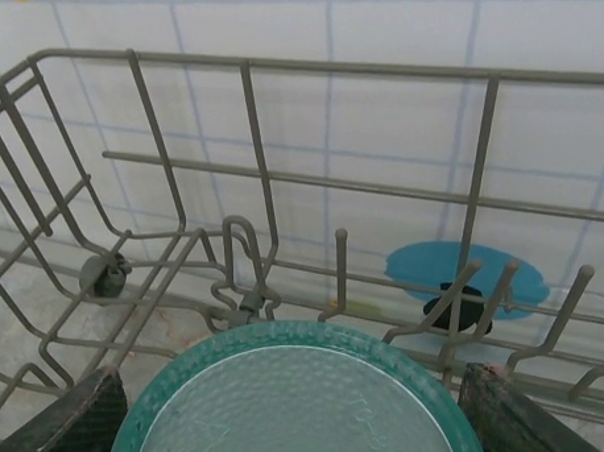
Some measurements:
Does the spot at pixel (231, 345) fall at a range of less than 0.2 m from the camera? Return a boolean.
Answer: True
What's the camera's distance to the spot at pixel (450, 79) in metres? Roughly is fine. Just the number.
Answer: 0.23
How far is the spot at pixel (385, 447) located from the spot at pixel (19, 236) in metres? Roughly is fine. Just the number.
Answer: 0.43
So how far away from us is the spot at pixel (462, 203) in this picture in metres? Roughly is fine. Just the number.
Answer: 0.26
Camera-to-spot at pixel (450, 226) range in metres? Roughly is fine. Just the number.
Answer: 0.28
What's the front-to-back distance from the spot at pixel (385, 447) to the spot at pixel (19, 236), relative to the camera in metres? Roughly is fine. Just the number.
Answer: 0.34
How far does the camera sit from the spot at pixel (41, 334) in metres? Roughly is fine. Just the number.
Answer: 0.29
